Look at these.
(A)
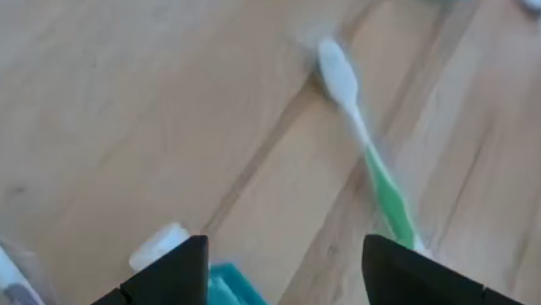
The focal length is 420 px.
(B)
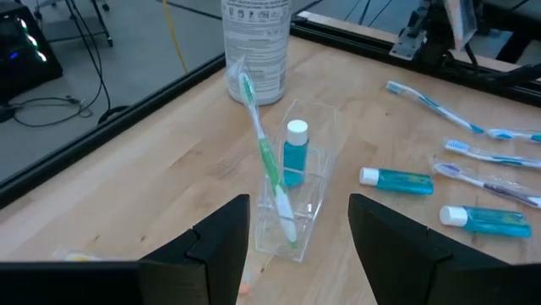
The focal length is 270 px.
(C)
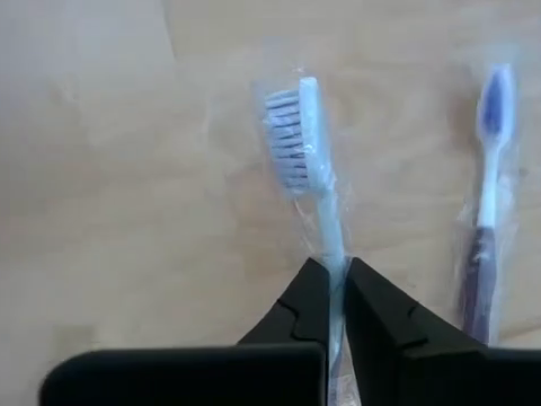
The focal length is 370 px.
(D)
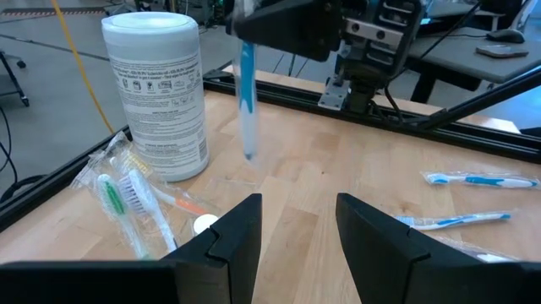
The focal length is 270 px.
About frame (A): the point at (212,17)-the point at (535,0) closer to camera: The point at (212,17).
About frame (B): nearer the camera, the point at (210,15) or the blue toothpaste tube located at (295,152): The blue toothpaste tube located at (295,152).
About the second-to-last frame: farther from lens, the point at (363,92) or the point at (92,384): The point at (363,92).
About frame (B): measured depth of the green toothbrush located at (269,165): 27.0 cm.
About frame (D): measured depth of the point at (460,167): 48.4 cm.
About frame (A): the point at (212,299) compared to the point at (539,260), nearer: The point at (212,299).
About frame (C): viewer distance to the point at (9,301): 15.5 cm.
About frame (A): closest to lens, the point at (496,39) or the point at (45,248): The point at (45,248).
